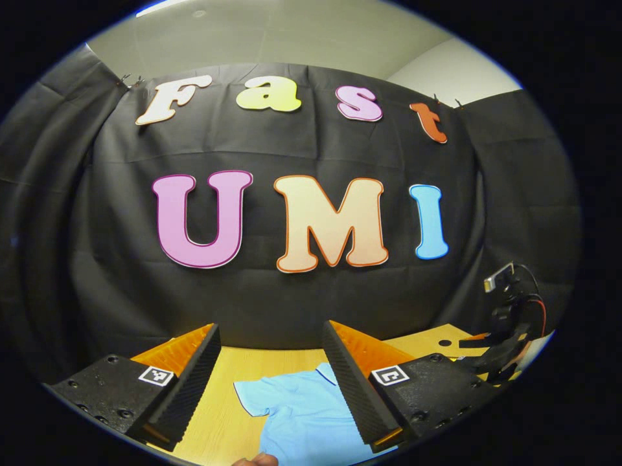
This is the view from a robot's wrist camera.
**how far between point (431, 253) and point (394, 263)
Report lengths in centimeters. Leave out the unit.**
15.7

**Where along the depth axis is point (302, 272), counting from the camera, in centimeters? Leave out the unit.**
55.0

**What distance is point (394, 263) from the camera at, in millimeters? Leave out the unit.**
594

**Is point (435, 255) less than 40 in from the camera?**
yes

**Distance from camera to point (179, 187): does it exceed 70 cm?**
no

